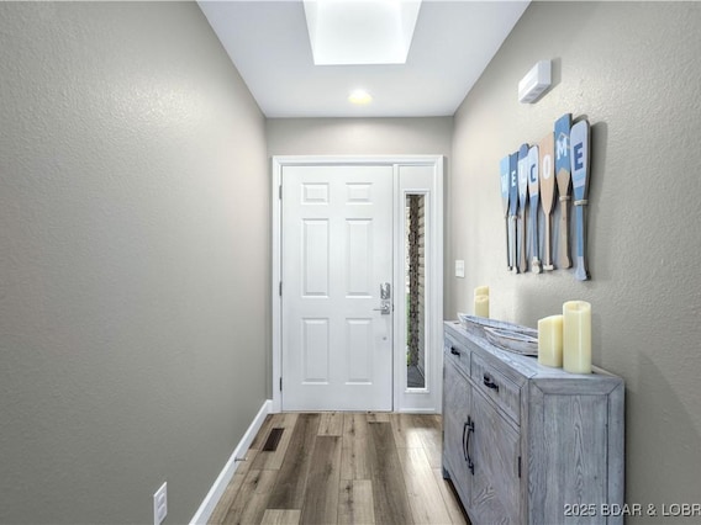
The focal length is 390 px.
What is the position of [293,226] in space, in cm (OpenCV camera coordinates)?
(-46, -29, 313)

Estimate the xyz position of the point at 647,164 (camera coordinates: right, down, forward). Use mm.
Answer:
(831, -275, 1102)

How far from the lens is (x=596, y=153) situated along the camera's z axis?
1.33 m

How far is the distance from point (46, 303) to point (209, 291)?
101 centimetres

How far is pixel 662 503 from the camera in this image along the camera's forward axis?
1055 mm

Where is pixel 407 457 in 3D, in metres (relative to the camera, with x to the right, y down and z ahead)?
(0.36, 1.22, 2.43)

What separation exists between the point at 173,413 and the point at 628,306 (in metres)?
1.65

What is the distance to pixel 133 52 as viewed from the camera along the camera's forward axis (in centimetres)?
126

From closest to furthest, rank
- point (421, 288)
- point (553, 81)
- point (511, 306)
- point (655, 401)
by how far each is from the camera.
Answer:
point (655, 401), point (553, 81), point (511, 306), point (421, 288)

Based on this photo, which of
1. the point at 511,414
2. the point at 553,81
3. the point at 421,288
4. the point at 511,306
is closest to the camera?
the point at 511,414

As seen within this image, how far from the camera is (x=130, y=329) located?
125cm

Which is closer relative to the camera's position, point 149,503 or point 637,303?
point 637,303

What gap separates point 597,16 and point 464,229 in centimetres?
160

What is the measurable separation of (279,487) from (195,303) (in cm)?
114

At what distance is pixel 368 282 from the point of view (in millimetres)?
3123

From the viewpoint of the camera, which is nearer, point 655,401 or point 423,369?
point 655,401

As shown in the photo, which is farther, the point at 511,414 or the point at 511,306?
the point at 511,306

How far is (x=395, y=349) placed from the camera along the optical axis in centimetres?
316

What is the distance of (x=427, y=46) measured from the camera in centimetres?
213

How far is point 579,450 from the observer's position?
3.86 ft

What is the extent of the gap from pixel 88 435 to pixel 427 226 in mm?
2587

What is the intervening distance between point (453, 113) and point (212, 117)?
75.2 inches

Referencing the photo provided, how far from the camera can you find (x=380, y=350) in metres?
3.15
